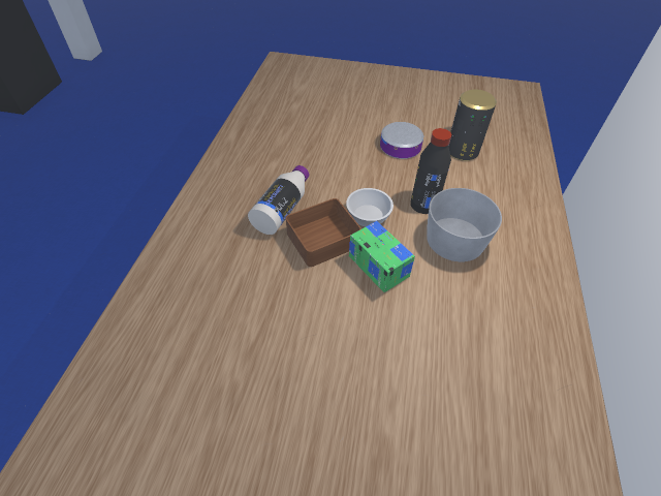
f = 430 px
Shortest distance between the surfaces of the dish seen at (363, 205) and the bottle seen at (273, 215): 78 mm
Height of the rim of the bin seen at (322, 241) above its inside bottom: 36 mm
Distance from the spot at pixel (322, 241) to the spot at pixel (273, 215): 93 mm
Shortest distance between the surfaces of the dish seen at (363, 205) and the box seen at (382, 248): 21 mm
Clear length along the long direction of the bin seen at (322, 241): 94 mm
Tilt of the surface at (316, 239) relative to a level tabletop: 0°
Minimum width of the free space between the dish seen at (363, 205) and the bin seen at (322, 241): 6 mm
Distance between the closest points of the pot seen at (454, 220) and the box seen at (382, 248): 61 mm
